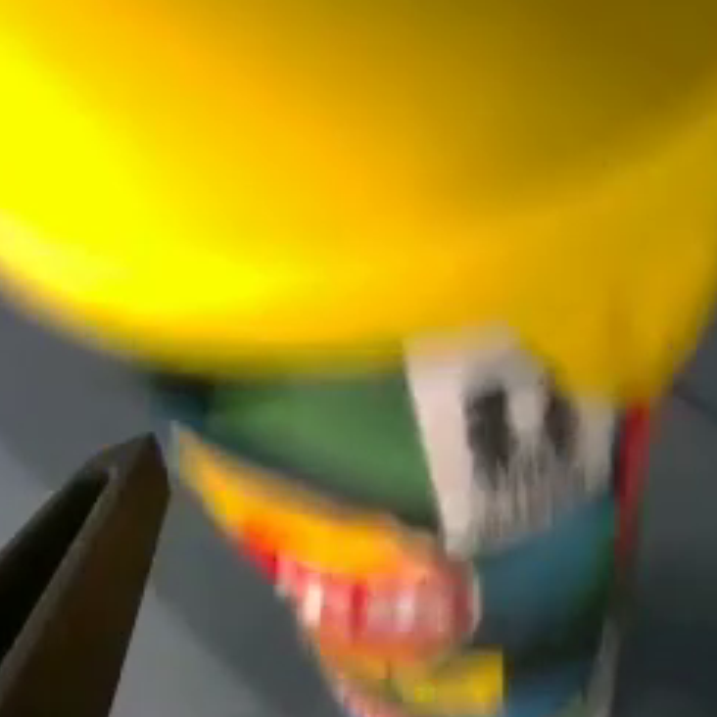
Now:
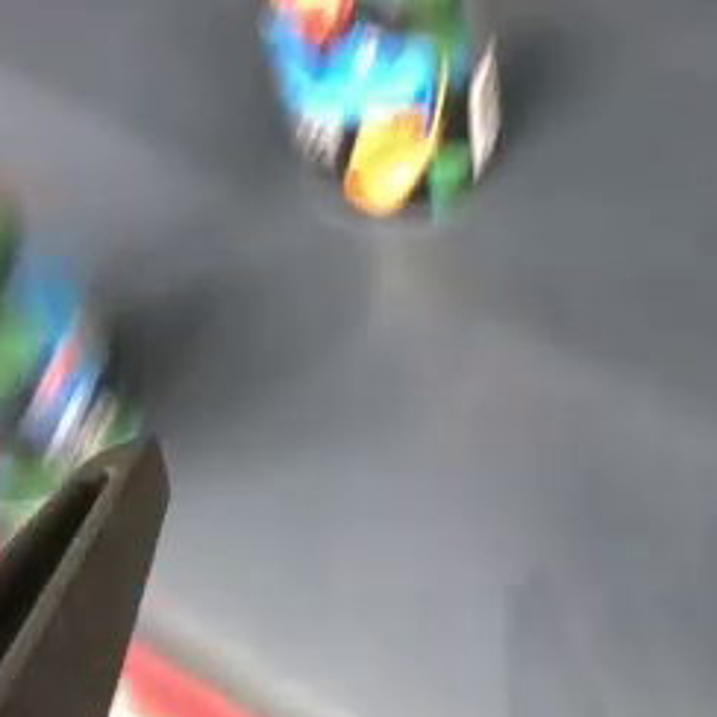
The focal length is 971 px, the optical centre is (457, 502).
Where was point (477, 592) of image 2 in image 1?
out of view
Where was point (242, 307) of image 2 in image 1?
out of view
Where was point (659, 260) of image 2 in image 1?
out of view
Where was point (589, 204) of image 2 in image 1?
out of view
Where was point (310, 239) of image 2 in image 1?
out of view
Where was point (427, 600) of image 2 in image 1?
out of view
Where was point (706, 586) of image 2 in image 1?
out of view
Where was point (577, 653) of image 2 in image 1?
out of view
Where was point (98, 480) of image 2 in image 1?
on the gripper
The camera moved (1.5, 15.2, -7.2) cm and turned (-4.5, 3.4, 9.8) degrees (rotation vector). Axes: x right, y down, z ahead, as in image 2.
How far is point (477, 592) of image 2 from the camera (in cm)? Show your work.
Same point in image 1: out of view, so can't triangulate
Depth by eye: about 26.2 cm
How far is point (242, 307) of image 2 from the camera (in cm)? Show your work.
Same point in image 1: out of view, so can't triangulate
Depth by eye: about 30.7 cm
